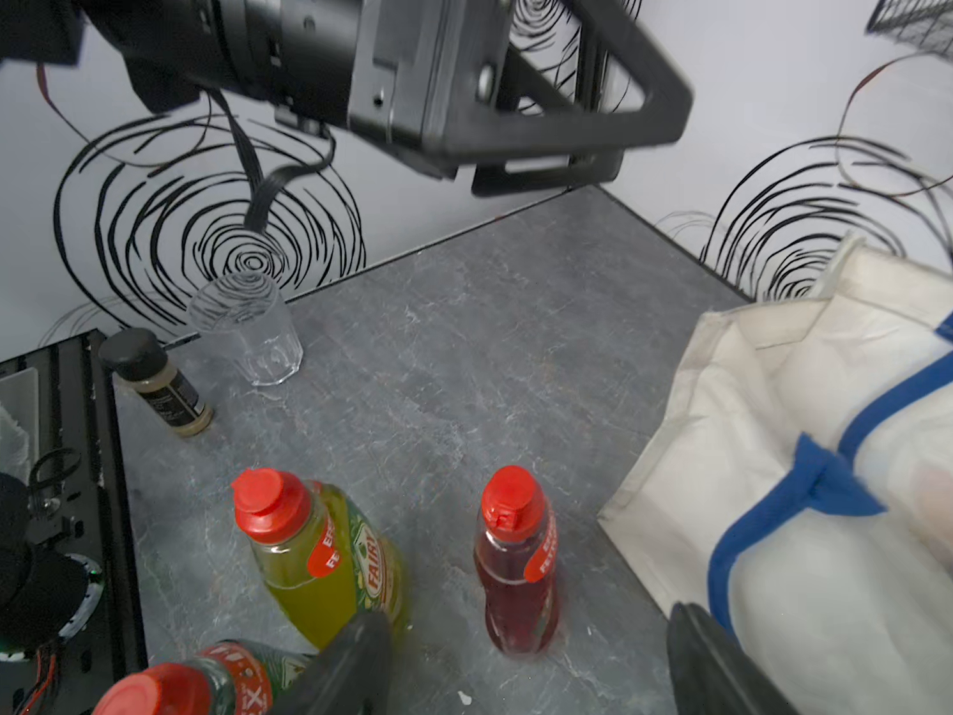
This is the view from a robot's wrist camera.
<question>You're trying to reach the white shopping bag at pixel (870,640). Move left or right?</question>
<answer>right</answer>
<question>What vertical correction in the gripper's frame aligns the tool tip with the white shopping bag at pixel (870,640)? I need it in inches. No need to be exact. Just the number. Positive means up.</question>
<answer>-5</answer>
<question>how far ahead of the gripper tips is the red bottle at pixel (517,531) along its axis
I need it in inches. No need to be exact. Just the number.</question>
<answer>3</answer>
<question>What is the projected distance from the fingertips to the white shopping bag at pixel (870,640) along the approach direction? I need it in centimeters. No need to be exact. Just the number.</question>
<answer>8</answer>
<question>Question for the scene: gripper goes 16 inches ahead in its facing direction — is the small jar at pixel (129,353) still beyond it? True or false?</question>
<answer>False</answer>
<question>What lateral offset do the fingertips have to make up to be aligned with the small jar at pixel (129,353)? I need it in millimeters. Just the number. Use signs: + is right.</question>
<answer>-340</answer>
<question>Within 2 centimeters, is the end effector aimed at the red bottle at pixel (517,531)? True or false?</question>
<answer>False</answer>
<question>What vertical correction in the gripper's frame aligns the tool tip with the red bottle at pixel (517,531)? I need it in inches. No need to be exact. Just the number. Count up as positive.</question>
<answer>-2</answer>
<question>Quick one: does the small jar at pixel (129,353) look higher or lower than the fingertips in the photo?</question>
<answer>Higher</answer>
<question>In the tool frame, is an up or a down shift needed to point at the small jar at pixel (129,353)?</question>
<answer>down</answer>
